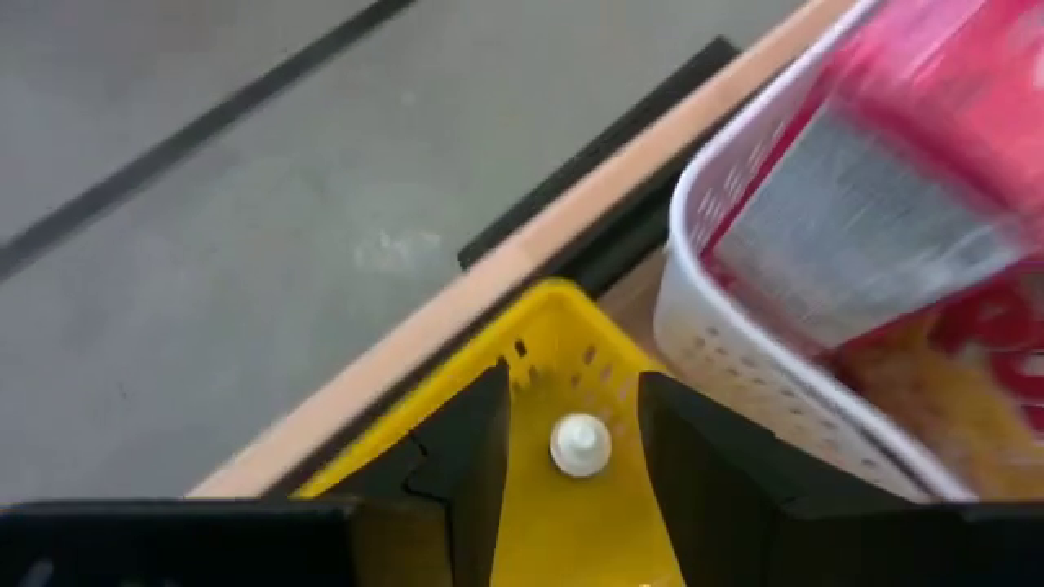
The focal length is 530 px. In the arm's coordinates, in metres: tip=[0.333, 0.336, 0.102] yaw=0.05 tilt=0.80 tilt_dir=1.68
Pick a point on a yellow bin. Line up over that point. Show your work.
Yellow bin: at (581, 535)
Going straight down, the gripper lands at: (572, 432)
Error right in the image ≈ 0.003 m
Error up in the image ≈ -0.025 m
Image right, in the arm's axes = (cos(yaw), sin(yaw)) = (cos(0.05), sin(0.05)) = (0.999, 0.050)
Image up, in the arm's axes = (-sin(yaw), cos(yaw)) = (-0.050, 0.999)
Move = error right × image right + error up × image up = 0.003 × (0.999, 0.050) + (-0.025) × (-0.050, 0.999) = (0.004, -0.025) m
New position = tip + move = (0.333, 0.336) + (0.004, -0.025) = (0.337, 0.311) m
Length of the move = √(0.004² + (-0.025)²) = 0.025 m
Lined up already (within 0.02 m)? 0.025 ≥ 0.02, so no
